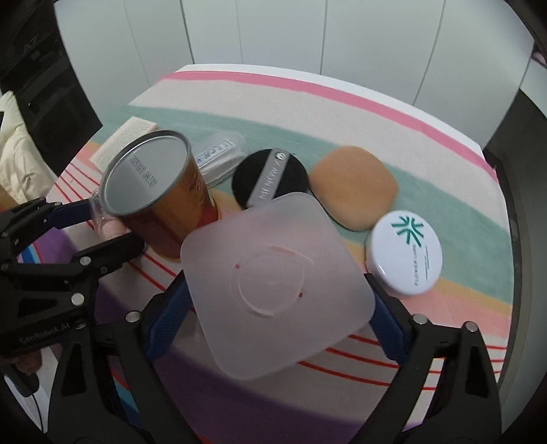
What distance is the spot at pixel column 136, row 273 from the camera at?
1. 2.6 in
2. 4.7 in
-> 2. 4.7 in
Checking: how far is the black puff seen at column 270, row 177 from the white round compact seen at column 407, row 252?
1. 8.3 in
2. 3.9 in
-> 2. 3.9 in
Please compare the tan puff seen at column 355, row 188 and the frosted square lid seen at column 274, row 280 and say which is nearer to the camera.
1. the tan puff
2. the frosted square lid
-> 2. the frosted square lid
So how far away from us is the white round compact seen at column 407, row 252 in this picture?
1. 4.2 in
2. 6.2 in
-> 1. 4.2 in
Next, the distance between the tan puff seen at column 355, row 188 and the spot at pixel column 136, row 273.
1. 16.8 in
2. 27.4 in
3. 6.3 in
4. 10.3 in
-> 3. 6.3 in
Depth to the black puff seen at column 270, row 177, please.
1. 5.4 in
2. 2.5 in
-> 1. 5.4 in
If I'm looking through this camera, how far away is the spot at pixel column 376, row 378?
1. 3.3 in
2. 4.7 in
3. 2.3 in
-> 1. 3.3 in
